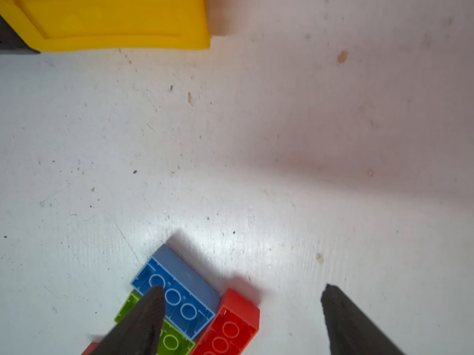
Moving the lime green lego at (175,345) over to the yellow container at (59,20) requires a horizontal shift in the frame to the left.
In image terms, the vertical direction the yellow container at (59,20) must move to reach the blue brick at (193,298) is down.
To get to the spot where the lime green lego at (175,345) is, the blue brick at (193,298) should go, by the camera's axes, 15 millimetres to the left, 37 millimetres down and 5 millimetres forward.
